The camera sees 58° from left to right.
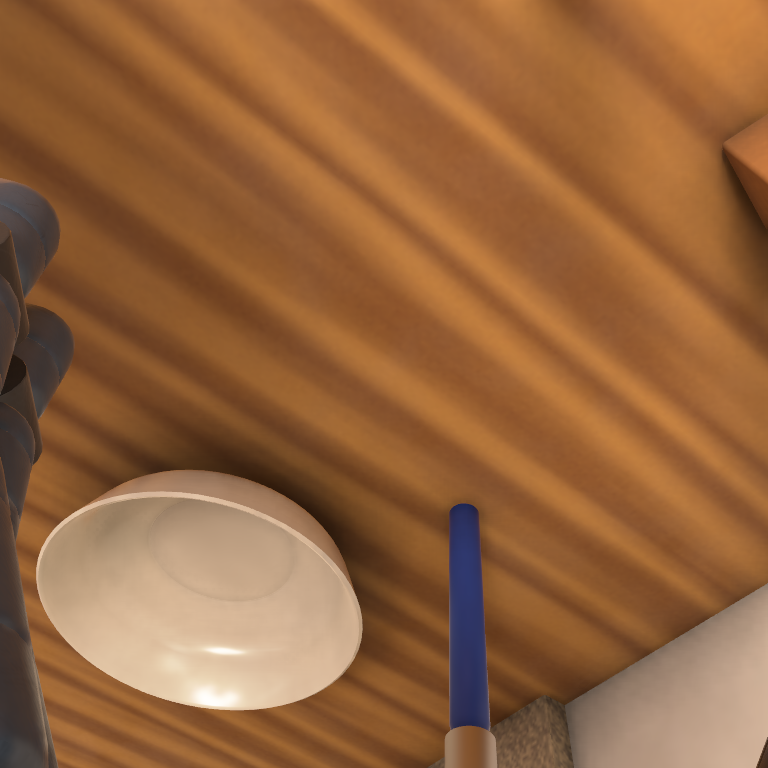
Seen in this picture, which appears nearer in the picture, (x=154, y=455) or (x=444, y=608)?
(x=154, y=455)

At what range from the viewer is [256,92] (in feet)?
0.977

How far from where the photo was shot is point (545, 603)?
1.507 feet

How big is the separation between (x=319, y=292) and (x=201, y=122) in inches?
3.69

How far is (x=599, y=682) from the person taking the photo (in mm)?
501

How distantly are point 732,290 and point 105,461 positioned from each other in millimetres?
356

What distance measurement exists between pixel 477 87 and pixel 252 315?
0.154 metres

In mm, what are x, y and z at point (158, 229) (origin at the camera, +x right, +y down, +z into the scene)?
(-108, -74, 335)

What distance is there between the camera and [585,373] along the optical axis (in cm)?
36.1

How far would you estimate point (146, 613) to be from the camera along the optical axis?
46.6 cm

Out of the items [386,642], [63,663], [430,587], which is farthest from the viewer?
[63,663]

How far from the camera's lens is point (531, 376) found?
0.365 meters

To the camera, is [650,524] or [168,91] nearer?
[168,91]

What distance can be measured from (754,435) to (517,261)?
0.166 metres

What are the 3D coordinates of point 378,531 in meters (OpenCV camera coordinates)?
(-0.003, 0.092, 0.435)

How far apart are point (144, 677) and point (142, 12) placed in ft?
1.268

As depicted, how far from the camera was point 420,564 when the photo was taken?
1.470ft

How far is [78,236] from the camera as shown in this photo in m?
0.341

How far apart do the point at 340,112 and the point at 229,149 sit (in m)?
0.053

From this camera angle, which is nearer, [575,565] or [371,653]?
[575,565]

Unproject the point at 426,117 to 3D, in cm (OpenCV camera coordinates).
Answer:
(1.8, -11.4, 29.8)

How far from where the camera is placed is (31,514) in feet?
1.477

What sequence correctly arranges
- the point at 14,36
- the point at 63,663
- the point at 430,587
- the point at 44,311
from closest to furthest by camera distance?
1. the point at 44,311
2. the point at 14,36
3. the point at 430,587
4. the point at 63,663
